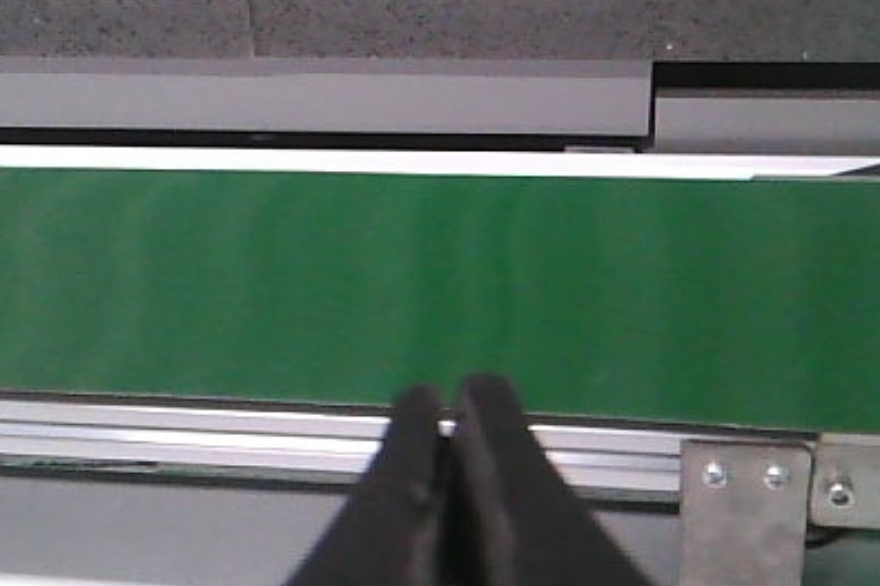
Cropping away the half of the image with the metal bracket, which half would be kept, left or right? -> left
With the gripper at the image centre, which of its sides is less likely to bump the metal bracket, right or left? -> left
